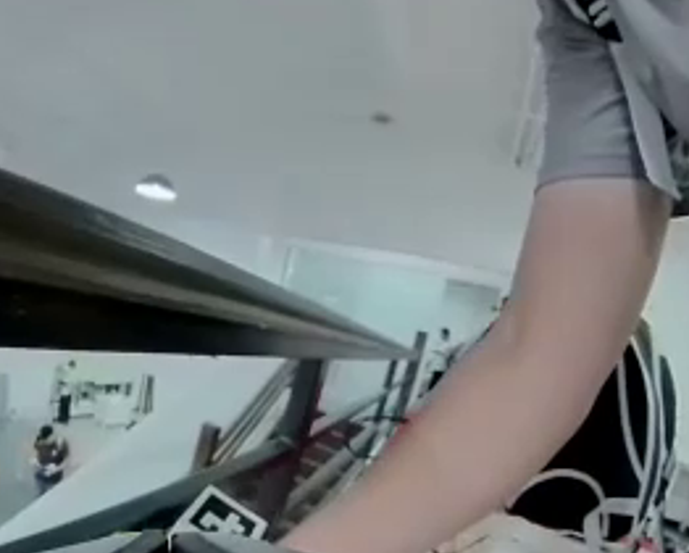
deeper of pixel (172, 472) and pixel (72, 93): pixel (72, 93)
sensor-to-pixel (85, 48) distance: 3.67 meters
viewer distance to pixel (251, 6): 3.39 meters
